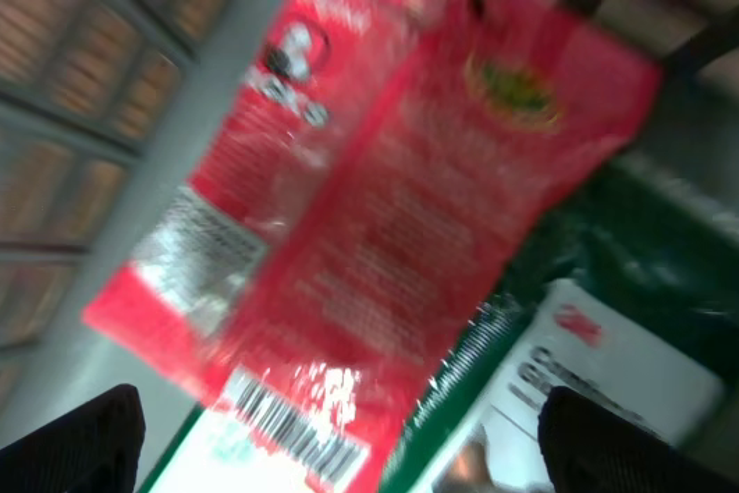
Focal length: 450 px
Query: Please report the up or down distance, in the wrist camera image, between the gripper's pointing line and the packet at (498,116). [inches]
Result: 2.0 inches up
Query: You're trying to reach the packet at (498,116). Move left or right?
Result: right
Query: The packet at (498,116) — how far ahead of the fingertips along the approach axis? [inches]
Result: 2.3 inches
